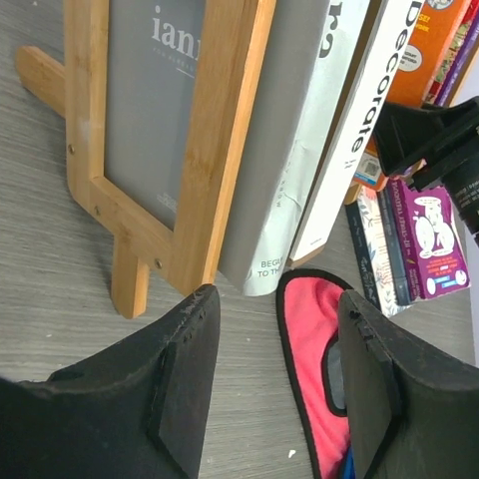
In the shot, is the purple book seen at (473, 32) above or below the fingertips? In the shot, the purple book seen at (473, 32) is above the fingertips.
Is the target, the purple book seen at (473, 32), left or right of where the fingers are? Right, no doubt.
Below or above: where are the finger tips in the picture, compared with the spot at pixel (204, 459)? The finger tips appear above the spot at pixel (204, 459) in the picture.
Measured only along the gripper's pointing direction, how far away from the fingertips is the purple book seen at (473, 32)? Roughly 0.326 metres ahead of the tips.
